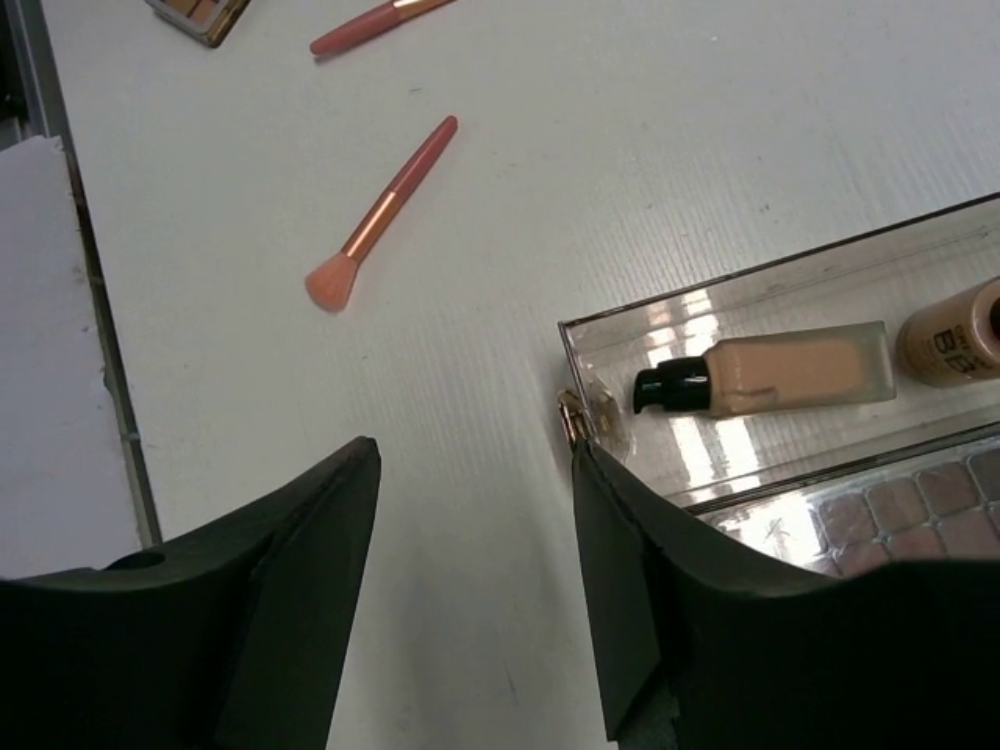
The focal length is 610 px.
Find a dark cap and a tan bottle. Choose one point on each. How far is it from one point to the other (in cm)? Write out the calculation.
Dark cap: at (678, 386), depth ≈ 25.5 cm
Tan bottle: at (814, 367), depth ≈ 24.3 cm
Difference across the image ≈ 5.2 cm
Depth difference = 25.5 − 24.3 = 1.2 cm
Distance = √(difference across the image² + depth difference²) = √(5.2² + 1.2²) = 5.3 cm
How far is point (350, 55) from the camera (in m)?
0.33
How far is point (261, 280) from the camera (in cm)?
32.5
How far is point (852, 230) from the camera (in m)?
0.28
